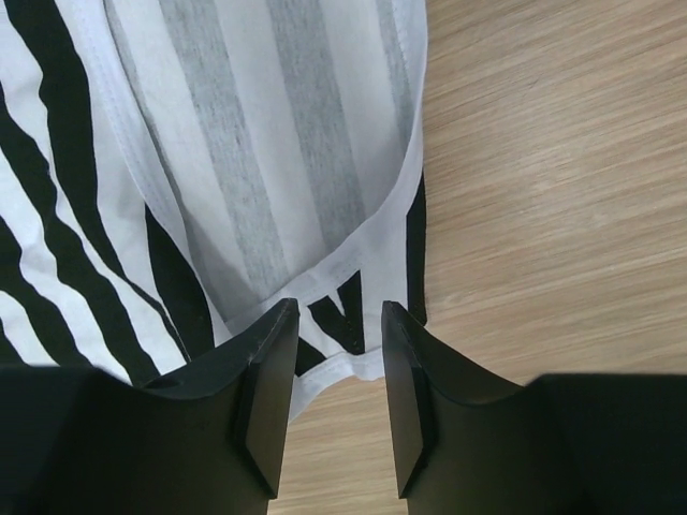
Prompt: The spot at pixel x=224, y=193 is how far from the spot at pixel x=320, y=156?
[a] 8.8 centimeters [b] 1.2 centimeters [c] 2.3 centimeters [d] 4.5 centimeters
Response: [d]

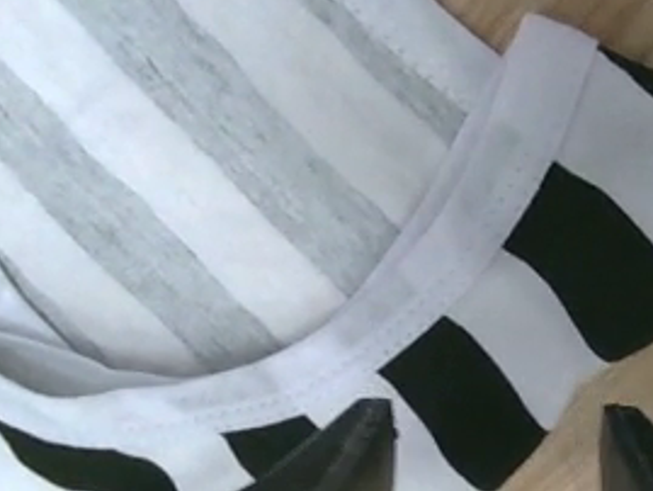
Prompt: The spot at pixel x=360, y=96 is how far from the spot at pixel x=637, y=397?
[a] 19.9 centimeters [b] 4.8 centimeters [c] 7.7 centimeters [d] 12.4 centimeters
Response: [c]

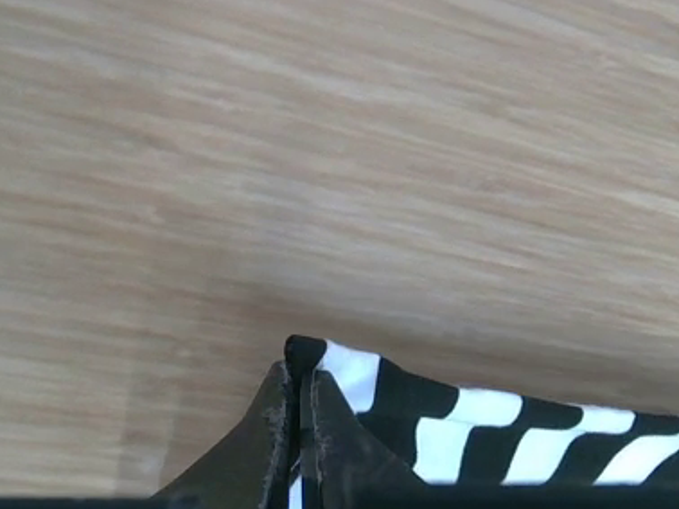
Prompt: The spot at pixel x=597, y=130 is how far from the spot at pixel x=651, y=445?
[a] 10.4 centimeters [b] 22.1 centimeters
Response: [a]

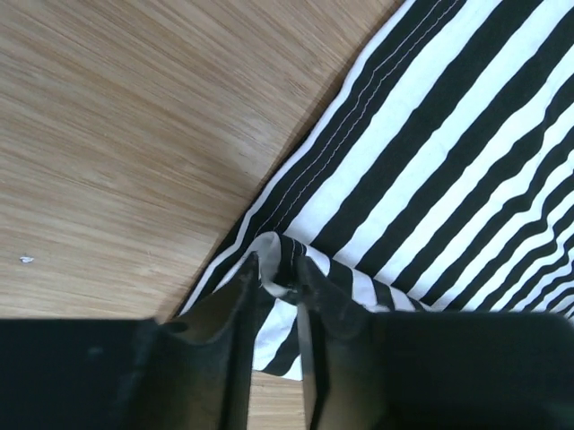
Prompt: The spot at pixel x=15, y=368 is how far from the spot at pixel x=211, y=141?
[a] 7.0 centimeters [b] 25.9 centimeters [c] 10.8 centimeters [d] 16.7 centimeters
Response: [c]

